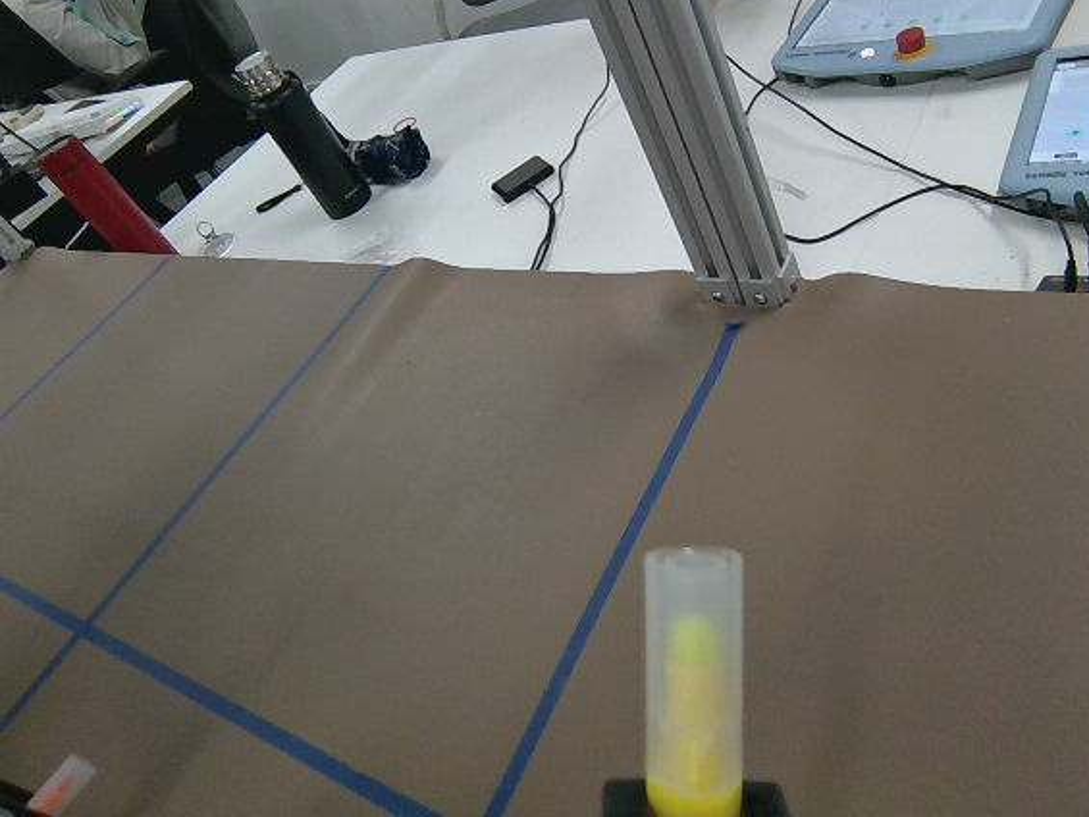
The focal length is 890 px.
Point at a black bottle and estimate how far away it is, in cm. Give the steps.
Location: (284, 108)
Endpoints: (248, 56), (356, 209)
Size in the image = sqrt((356 - 248)^2 + (209 - 56)^2) = 187 px
Actual size ≈ 23.2 cm
Depth = focal length * actual size / size in the image = 890 * 23.2 / 187 = 110.4 cm
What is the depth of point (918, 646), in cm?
41.9
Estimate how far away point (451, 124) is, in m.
1.327
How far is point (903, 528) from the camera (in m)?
0.464
